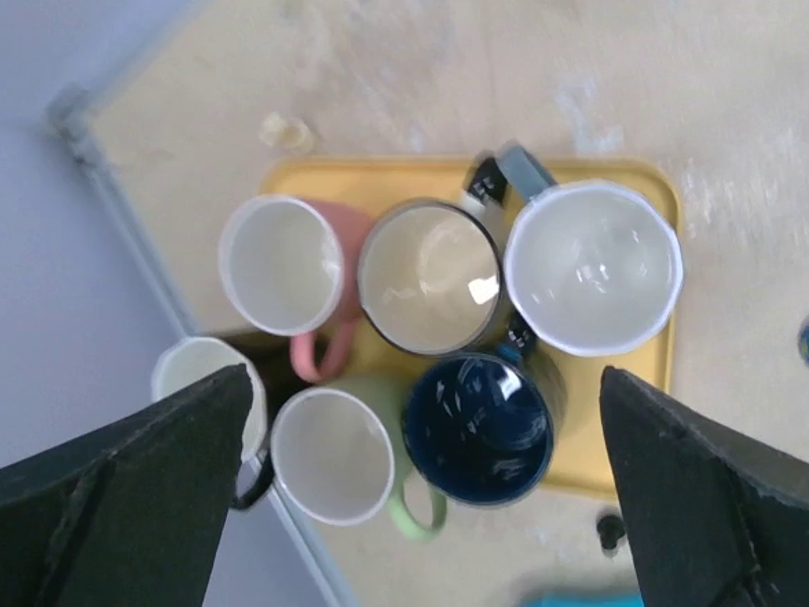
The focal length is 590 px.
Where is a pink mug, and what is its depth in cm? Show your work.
Location: (290, 238)
Edge pixels: (222, 279), (357, 296)
Size in the image = √((357 − 222)² + (296 − 279)²) = 136 px
Physical size ≈ 8.4 cm
Depth = focal length × physical size / size in the image = 590 × 8.4 / 136 = 36.4 cm
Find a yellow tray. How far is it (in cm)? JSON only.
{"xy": [368, 183], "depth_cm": 43.4}
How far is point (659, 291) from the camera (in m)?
0.275
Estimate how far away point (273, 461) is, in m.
0.357
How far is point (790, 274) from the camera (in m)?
0.355
